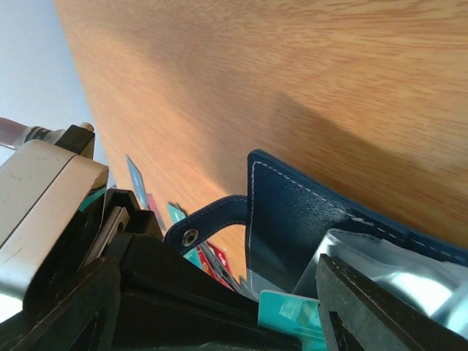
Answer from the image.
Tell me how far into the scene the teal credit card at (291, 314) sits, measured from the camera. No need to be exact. 109 mm
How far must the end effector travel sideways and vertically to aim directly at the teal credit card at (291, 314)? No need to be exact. 26 mm to the right, then 24 mm down
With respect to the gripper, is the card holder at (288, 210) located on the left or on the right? right
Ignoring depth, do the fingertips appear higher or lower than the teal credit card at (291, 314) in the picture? higher
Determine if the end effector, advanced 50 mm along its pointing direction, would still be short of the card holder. nope
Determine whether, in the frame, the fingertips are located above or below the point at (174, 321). above
